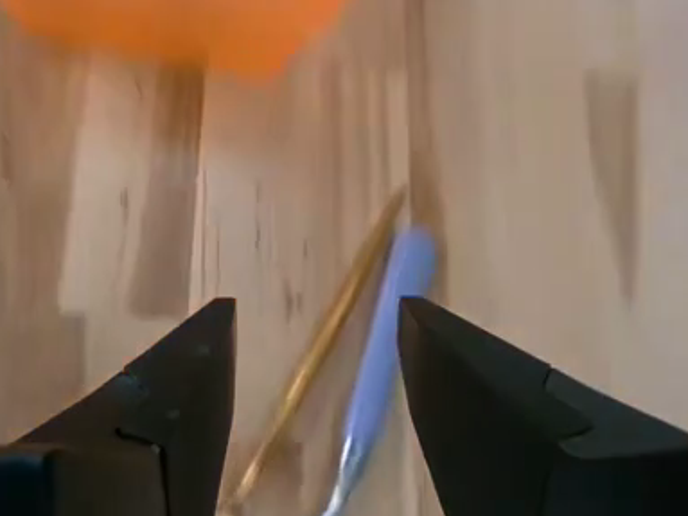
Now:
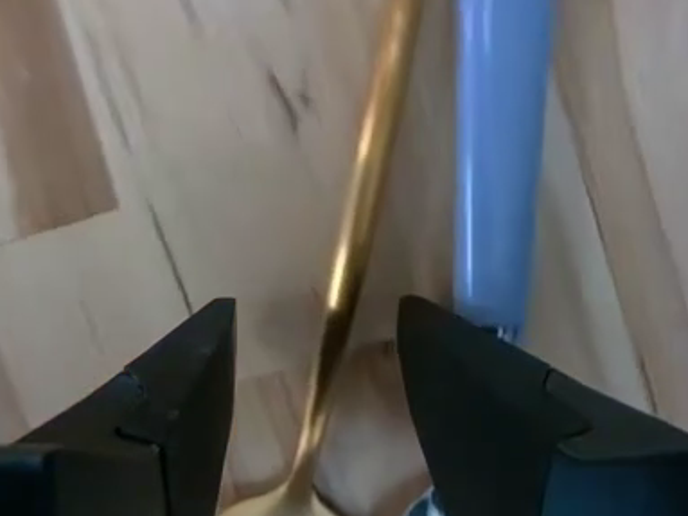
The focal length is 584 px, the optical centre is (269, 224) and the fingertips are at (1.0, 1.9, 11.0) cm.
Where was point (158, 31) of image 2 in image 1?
[240, 241]
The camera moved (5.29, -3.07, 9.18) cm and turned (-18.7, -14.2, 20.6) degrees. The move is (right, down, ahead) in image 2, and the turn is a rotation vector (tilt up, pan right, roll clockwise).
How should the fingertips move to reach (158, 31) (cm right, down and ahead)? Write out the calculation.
Same point in image 1: (240, 241)
Lens distortion: small
Corrected for the turn = (240, 241) rotated by (18.7, 14.2, -20.6) degrees = (359, 30)
Shift in x = 359 - 158 = 201 px
Pixels from centre = 359 - 269 = 90 px
Depth = (focal length * move right - pixels from centre * move ahead) / shift = (584 * 5.29 - 90 * 9.18) / 201 = (3089.36 - 826.2) / 201 = 2263.16 / 201 = 11.3 cm
Right of the camera = (x - centre x) * depth / focal length = (158 - 269) * 11.3 / 584 = -2.1 cm
Down from the camera = (y - centre y) * depth / focal length = (31 - 224) * 11.3 / 584 = -3.7 cm
Offset = (right, down, depth) - fingertips = (-2.1, -3.7, 11.3) - (1.0, 1.9, 11.0) = (-3.1, -5.6, 0.3) cm
If I closed now, would that point be between the fingertips? no
